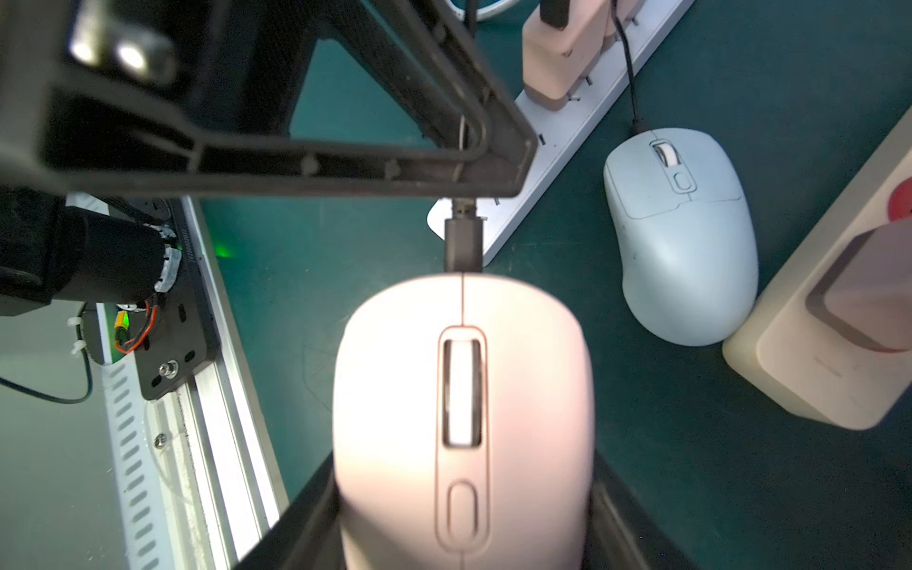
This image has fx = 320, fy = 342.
Q: Tell me the distance between the camera and the pale mouse @ <672, 185>.
A. 11.2 inches
B. 6.4 inches
A: B
Q: What is the real-world size of the pale mouse @ <672, 185> at its longest?
A. 1.1 inches
B. 4.3 inches
C. 2.7 inches
D. 1.7 inches
A: B
